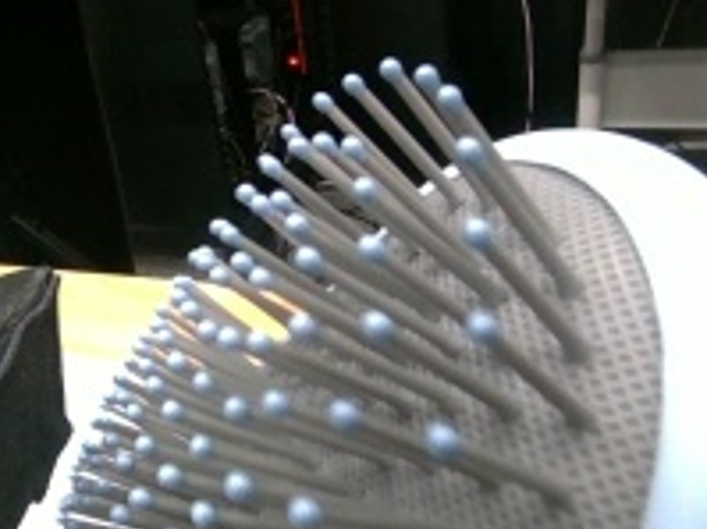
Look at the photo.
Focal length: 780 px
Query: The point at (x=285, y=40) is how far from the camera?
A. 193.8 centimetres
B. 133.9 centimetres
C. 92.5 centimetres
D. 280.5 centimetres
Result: A
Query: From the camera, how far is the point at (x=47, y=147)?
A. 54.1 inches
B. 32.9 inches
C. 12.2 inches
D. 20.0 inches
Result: A
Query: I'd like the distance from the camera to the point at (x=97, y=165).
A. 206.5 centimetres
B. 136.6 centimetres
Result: B
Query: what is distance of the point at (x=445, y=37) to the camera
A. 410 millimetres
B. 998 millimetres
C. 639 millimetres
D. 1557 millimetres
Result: D
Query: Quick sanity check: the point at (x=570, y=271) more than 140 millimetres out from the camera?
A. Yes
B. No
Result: B
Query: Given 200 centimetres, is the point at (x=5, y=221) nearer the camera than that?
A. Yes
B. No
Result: A
